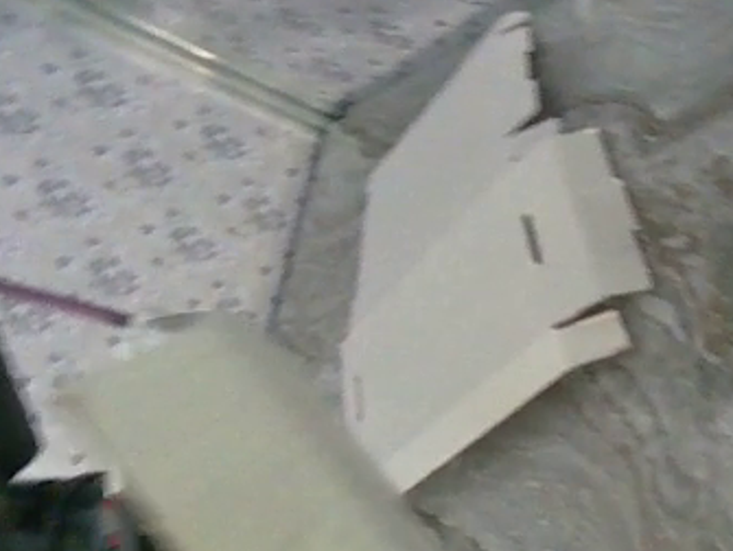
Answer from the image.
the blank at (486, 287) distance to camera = 20.7 inches
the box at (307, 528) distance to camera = 4.7 inches
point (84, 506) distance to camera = 14.3 inches
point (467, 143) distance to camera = 24.7 inches
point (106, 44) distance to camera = 34.8 inches
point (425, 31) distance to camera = 30.2 inches
